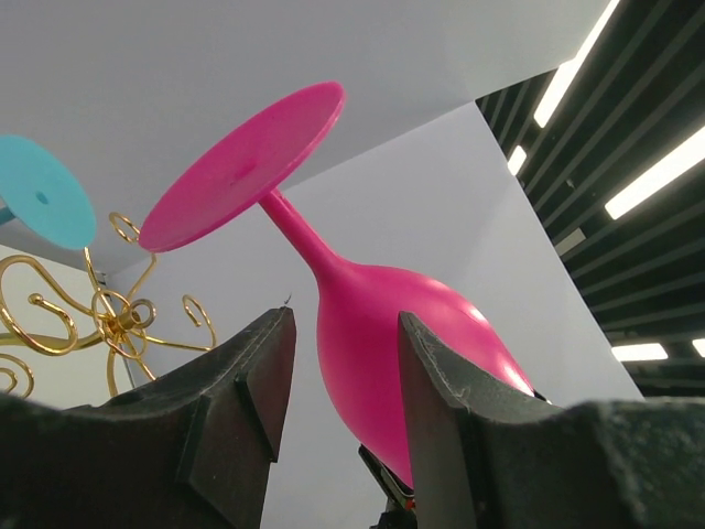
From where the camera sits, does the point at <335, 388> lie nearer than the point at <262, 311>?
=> Yes
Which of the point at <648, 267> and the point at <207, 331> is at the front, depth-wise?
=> The point at <207, 331>
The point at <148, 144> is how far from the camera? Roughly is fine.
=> About 68 centimeters
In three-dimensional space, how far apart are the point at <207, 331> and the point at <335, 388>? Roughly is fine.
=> About 83 centimeters
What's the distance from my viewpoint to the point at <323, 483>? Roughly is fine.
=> About 83 centimeters
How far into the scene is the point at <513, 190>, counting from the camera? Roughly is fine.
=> About 98 centimeters
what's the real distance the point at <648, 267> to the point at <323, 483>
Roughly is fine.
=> About 293 centimeters
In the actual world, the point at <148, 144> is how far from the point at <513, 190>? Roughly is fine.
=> About 75 centimeters
